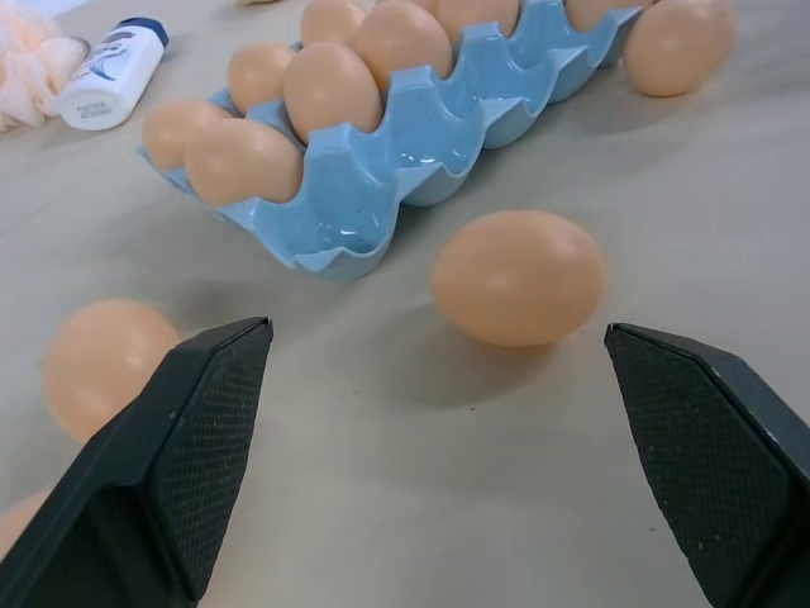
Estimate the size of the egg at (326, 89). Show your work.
Actual size ≈ 3.9 cm
Edges: (285, 95), (374, 83)
Size in the image = √((374 − 285)² + (95 − 83)²) = 90 px
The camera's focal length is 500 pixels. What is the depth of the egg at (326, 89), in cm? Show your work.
Depth = focal length × actual size / size in the image = 500 × 3.9 / 90 = 21.7 cm
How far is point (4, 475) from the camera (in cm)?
17.1
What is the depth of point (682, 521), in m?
0.075
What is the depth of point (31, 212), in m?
0.309
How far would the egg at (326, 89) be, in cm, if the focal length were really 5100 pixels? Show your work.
Depth = focal length × actual size / size in the image = 5100 × 3.9 / 90 = 221.0 cm
